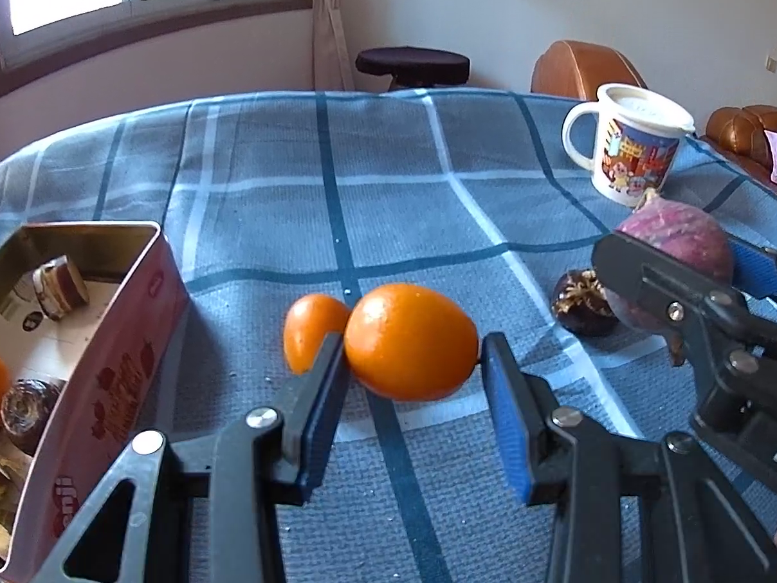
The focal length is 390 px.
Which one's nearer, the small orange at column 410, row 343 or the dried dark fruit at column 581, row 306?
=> the small orange
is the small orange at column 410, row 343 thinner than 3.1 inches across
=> yep
